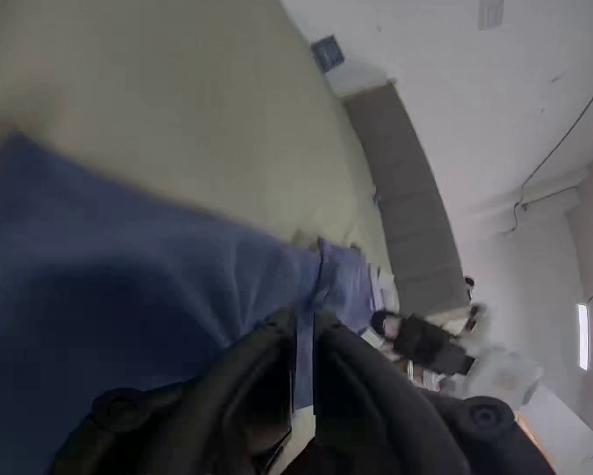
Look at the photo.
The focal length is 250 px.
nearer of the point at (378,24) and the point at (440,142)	point at (378,24)
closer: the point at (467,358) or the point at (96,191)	point at (96,191)
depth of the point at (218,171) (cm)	20.0
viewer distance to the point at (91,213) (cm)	9.1
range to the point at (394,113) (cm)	102.4
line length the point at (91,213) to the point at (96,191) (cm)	1.2
